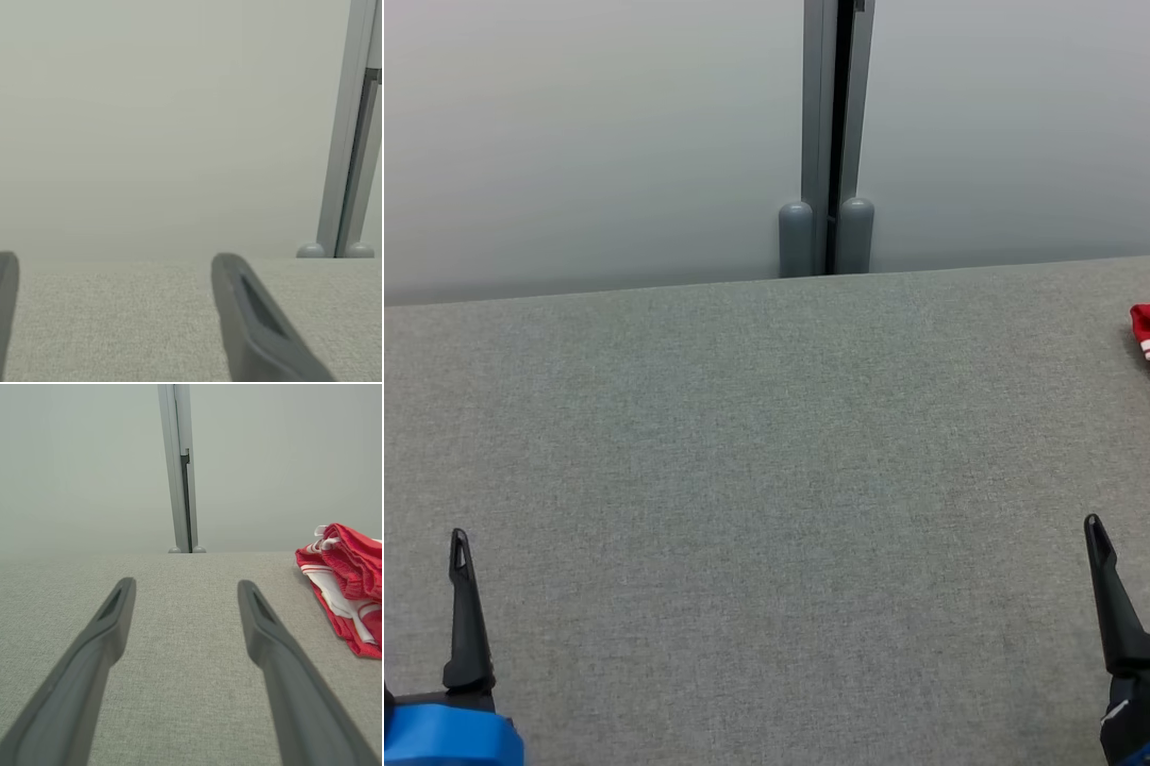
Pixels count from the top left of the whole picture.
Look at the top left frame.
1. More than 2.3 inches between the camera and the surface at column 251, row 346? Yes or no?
yes
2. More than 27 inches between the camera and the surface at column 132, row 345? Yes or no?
no
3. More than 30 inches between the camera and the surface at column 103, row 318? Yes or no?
no
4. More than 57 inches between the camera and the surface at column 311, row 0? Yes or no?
no
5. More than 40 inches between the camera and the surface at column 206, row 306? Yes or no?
no
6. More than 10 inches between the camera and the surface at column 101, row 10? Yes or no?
yes
